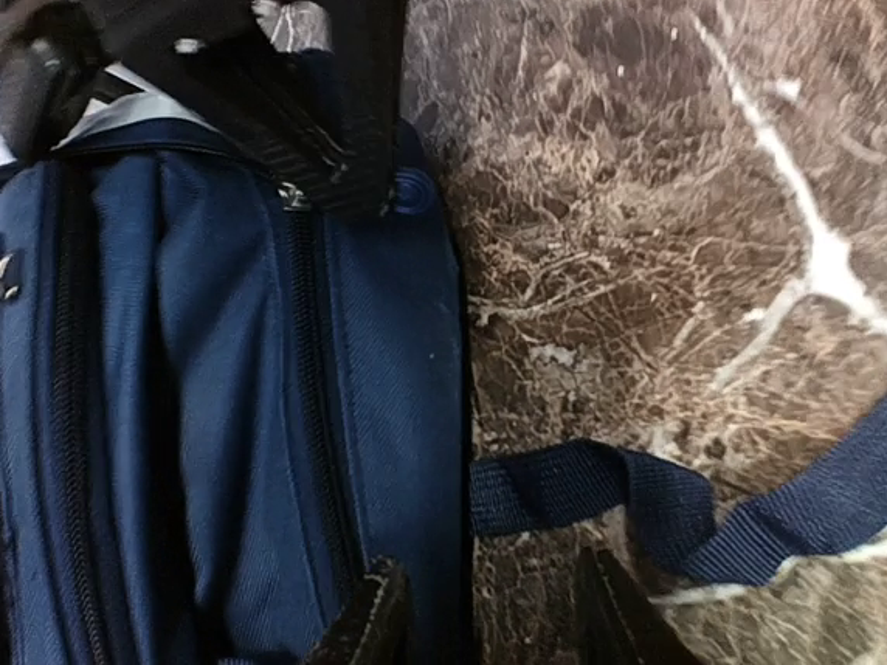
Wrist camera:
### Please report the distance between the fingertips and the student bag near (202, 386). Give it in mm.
approximately 82 mm

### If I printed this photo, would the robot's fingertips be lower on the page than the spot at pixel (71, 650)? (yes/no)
no

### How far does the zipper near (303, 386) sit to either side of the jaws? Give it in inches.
left by 2 in

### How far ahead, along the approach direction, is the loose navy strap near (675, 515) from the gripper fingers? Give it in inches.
approximately 1 in

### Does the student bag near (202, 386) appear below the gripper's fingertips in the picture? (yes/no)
no

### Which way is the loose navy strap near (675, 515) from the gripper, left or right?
right

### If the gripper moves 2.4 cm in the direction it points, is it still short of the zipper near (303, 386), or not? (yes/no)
yes

